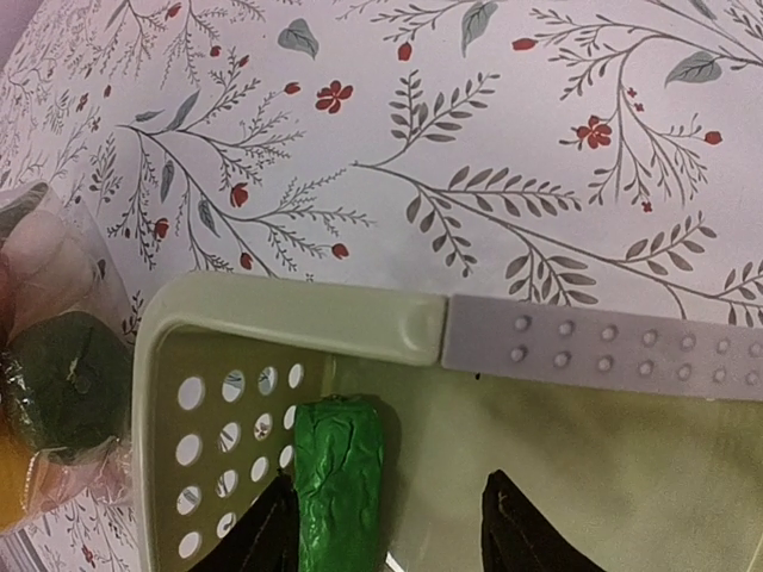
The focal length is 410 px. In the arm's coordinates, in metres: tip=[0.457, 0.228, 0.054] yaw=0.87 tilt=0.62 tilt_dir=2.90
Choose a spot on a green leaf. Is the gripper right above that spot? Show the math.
Green leaf: pixel (298, 38)
Spot straight below the gripper: (425, 443)
Error right in the picture ~ -0.056 m
Error up in the picture ~ 0.180 m
Picture right, in the arm's axes = (cos(yaw), sin(yaw)) = (cos(0.87), sin(0.87)) = (0.645, 0.764)
Picture up, in the arm's axes = (-sin(yaw), cos(yaw)) = (-0.764, 0.645)
Move = error right * picture right + error up * picture up = -0.056 * (0.645, 0.764) + 0.180 * (-0.764, 0.645) = (-0.174, 0.073) m
Target = tip + move = (0.457, 0.228) + (-0.174, 0.073) = (0.283, 0.301) m
Distance to move = sqrt((-0.174)**2 + 0.073**2) = 0.189 m
Lined up (within 0.02 m)? 0.189 >= 0.02, so no
